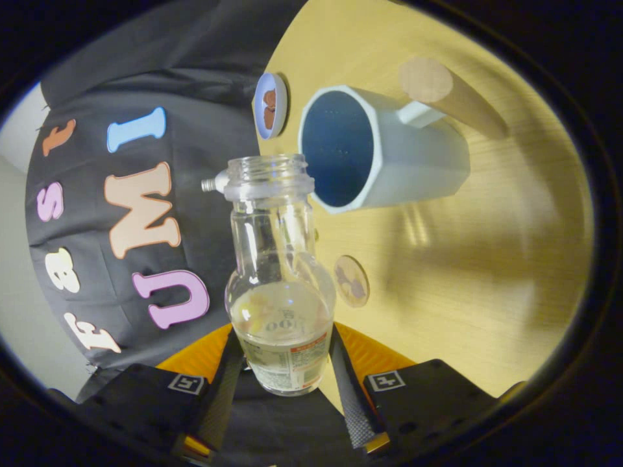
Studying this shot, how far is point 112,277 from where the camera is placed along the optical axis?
535mm

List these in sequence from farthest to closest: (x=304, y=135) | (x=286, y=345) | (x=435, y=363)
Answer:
(x=304, y=135) > (x=286, y=345) > (x=435, y=363)

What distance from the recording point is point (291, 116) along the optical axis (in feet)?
1.209

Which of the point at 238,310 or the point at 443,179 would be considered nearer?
the point at 238,310

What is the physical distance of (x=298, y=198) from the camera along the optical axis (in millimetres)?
90

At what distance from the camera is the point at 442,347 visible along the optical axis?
0.550ft

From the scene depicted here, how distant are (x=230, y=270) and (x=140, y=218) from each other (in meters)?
0.409

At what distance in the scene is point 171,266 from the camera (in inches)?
25.03

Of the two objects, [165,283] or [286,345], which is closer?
[286,345]

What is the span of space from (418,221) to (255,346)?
18.3 cm

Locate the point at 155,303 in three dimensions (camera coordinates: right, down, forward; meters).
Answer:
(-0.591, 0.308, 0.611)

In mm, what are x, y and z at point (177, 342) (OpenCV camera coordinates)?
(-546, 520, 643)

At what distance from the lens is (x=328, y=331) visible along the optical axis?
0.351 ft

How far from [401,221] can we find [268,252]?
165 mm

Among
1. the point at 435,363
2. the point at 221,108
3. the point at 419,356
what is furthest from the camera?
the point at 221,108

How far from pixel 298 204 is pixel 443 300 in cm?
18.3

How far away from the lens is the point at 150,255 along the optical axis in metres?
0.601

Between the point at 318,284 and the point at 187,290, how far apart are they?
0.753 m

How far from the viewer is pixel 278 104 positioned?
0.337 meters

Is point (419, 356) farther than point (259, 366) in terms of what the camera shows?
Yes

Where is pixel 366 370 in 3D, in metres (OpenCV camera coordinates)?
(0.028, 0.074, 0.078)

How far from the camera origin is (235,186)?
0.084 meters

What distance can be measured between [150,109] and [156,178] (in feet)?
1.246
